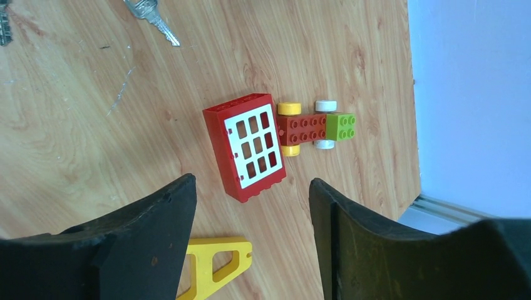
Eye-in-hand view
fingertips → the key @ (151, 15): 17.2 centimetres
